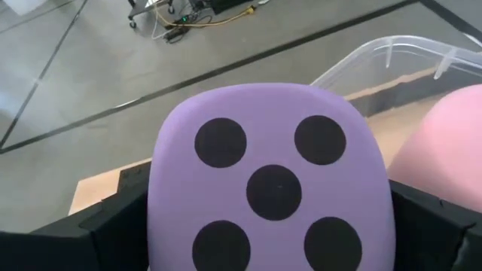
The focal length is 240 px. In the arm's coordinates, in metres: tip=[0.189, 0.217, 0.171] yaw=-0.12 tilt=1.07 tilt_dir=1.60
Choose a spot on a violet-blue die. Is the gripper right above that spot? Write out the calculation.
Violet-blue die: at (270, 181)
Spot straight below the gripper: (264, 180)
Gap right in the image ≈ 0.007 m
Gap up in the image ≈ -0.018 m
Image right, in the arm's axes = (cos(yaw), sin(yaw)) = (cos(-0.12), sin(-0.12)) = (0.993, -0.120)
Image up, in the arm's axes = (-sin(yaw), cos(yaw)) = (0.120, 0.993)
Move = gap right * image right + gap up * image up = 0.007 * (0.993, -0.120) + (-0.018) * (0.120, 0.993) = (0.005, -0.019) m
New position = tip + move = (0.189, 0.217) + (0.005, -0.019) = (0.194, 0.198) m
Distance to move = sqrt(0.005^2 + (-0.019)^2) = 0.01965 m
Lined up (within 0.02 m)? 0.01965 < 0.02, so yes
